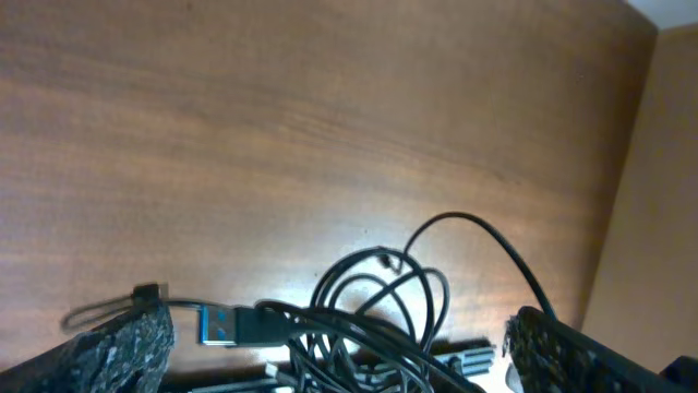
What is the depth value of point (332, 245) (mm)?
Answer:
500 millimetres
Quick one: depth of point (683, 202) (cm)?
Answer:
74.1 centimetres
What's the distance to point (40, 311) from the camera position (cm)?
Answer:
35.2 centimetres
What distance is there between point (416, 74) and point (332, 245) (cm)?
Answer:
27.6 centimetres
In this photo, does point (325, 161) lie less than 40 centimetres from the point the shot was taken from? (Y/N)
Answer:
N
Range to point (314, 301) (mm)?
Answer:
503 millimetres
